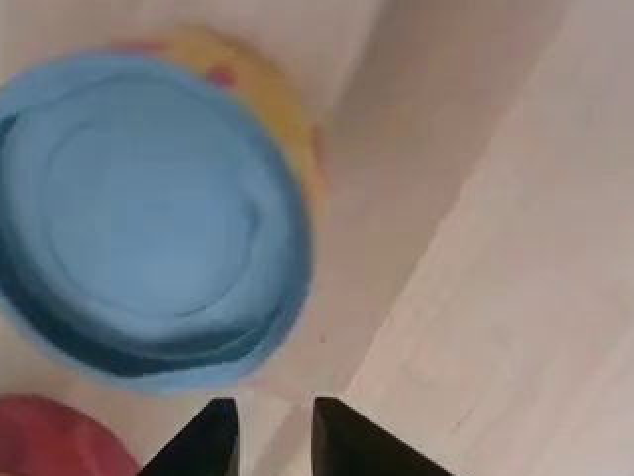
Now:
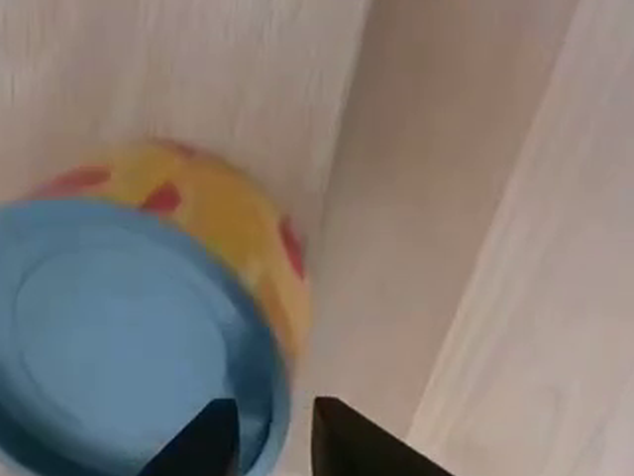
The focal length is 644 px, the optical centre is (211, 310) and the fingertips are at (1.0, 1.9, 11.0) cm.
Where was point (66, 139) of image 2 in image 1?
[101, 15]
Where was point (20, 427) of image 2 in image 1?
[32, 291]
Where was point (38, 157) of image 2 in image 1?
[71, 29]
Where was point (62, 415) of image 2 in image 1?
[74, 286]
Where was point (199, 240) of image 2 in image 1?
[257, 119]
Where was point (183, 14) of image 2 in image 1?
out of view
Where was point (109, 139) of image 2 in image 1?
[146, 21]
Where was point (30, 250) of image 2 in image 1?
[79, 109]
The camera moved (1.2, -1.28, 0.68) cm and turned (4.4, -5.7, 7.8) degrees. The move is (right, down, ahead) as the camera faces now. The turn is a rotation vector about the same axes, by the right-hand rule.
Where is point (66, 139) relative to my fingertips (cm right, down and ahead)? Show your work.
Same point in image 1: (101, 15)
Lens distortion: small
With the camera's turn undone = (101, 15) rotated by (-4.4, 5.7, -7.8) degrees = (134, 89)
Disparity in x = 134 - 66 = 68 px
Pixels from centre = 134 - 211 = -77 px
Depth = (focal length * move right - pixels from centre * move ahead) / disparity = (644 * 1.2 - (-77) * 0.68) / 68 = (772.8 - (-52.36)) / 68 = 825.16 / 68 = 12.1 cm
Right of the camera = (x - centre x) * depth / focal length = (66 - 211) * 12.1 / 644 = -2.7 cm
Down from the camera = (y - centre y) * depth / focal length = (139 - 310) * 12.1 / 644 = -3.2 cm
Offset = (right, down, depth) - fingertips = (-2.7, -3.2, 12.1) - (1.0, 1.9, 11.0) = (-3.7, -5.1, 1.1) cm
Is that point where the fingertips would close? no
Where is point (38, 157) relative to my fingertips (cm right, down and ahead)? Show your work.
Same point in image 1: (71, 29)
Lens distortion: small
With the camera's turn undone = (71, 29) rotated by (-4.4, 5.7, -7.8) degrees = (108, 107)
Disparity in x = 108 - 38 = 70 px
Pixels from centre = 108 - 211 = -103 px
Depth = (focal length * move right - pixels from centre * move ahead) / disparity = (644 * 1.2 - (-103) * 0.68) / 70 = (772.8 - (-70.04)) / 70 = 842.84 / 70 = 12.0 cm
Right of the camera = (x - centre x) * depth / focal length = (38 - 211) * 12.0 / 644 = -3.2 cm
Down from the camera = (y - centre y) * depth / focal length = (157 - 310) * 12.0 / 644 = -2.9 cm
Offset = (right, down, depth) - fingertips = (-3.2, -2.9, 12.0) - (1.0, 1.9, 11.0) = (-4.2, -4.8, 1.0) cm
Is that point where the fingertips would close? no
